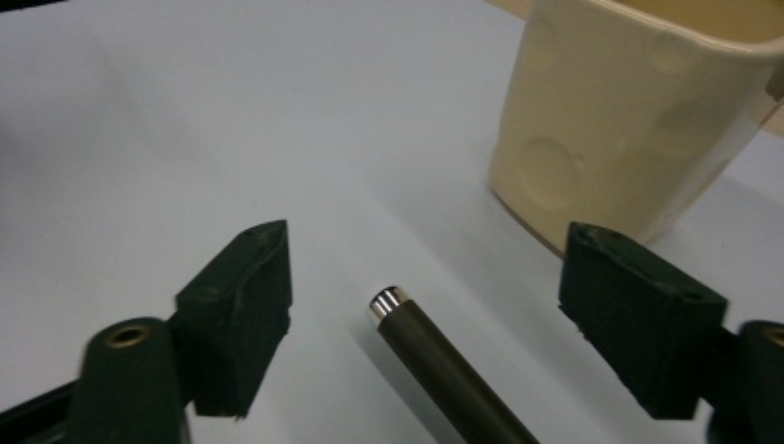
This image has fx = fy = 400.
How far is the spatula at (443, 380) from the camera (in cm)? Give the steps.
Real size ≈ 1.8 cm
Edge pixels: (427, 395), (466, 361)
Size in pixels = √((466 − 427)² + (395 − 361)²) = 52 px
Distance = focal length × real size / size in pixels = 400 × 1.8 / 52 = 13.8 cm
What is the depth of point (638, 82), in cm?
12.5
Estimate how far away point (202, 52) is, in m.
0.32
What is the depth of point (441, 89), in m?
0.29
